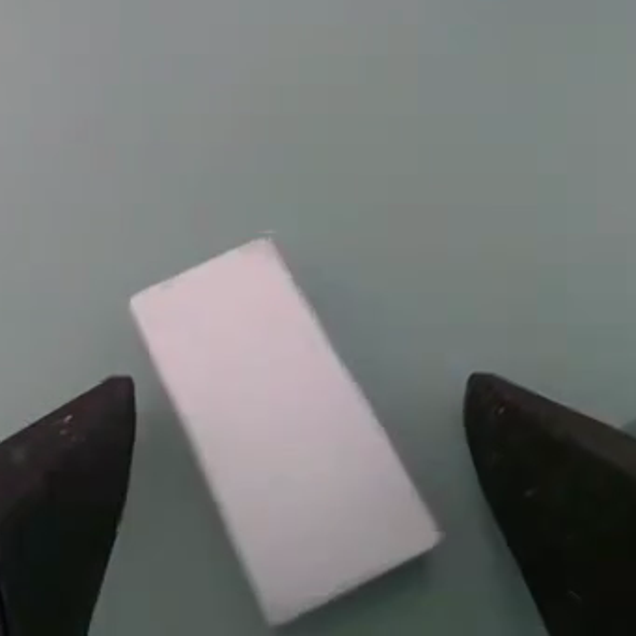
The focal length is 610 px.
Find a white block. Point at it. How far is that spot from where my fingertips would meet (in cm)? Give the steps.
Where the fingertips would meet: pixel (299, 411), depth ≈ 11.0 cm
White block: pixel (276, 422), depth ≈ 9.5 cm
Ahead = object depth - fingertip depth = 9.5 - 11.0 = -1.5 cm
Right of the fingertips ≈ -0.5 cm
Down from the fingertips ≈ -0.1 cm
Total distance = sqrt(ahead^2 + right^2 + down^2) = sqrt((-1.5)^2 + (-0.5)^2 + (-0.1)^2) = 1.6 cm
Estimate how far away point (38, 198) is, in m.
0.138
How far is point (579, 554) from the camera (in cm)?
7.6
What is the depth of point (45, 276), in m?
0.128
